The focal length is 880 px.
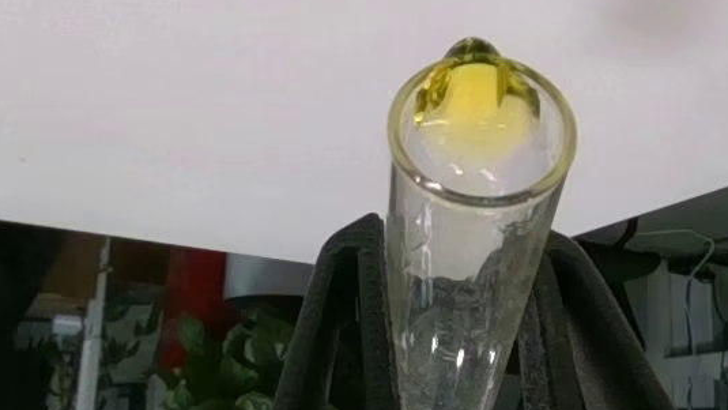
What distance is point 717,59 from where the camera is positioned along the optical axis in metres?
0.239

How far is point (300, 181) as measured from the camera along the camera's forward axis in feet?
1.195

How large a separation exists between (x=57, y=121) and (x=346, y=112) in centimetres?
10.5

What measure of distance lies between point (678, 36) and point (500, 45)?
0.149ft

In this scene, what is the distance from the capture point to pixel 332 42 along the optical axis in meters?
0.244

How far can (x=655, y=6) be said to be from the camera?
21.4 cm

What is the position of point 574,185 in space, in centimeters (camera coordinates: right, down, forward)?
(8.3, -0.7, 34.6)

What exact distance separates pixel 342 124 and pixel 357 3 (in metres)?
0.082

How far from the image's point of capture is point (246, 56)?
254mm

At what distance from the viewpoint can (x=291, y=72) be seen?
263 millimetres

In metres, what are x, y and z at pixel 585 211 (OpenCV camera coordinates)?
(0.096, 0.003, 0.379)

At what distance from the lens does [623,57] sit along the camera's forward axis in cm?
24.0

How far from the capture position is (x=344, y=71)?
0.854ft

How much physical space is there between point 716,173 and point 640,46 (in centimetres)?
11.1

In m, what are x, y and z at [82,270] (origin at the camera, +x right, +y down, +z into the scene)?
(-0.752, 0.178, 2.356)

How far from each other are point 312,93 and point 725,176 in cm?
16.1

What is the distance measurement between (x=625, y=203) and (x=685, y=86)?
11.9 centimetres

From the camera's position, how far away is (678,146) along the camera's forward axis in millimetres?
299
